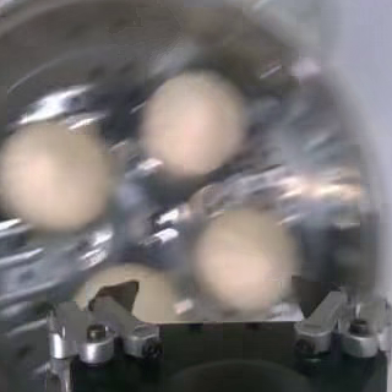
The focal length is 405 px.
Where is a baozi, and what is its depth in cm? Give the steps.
Location: (194, 121)
Endpoints: (154, 156), (233, 91)
Apparent span = sqrt((233 - 154)^2 + (156 - 91)^2) = 102 px
Real span: about 8.0 cm
Distance from the camera = focal length * real span / apparent span = 405 * 8.0 / 102 = 31.8 cm
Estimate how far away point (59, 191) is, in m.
0.25
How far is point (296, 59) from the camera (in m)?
0.29
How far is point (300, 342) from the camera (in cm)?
15.0
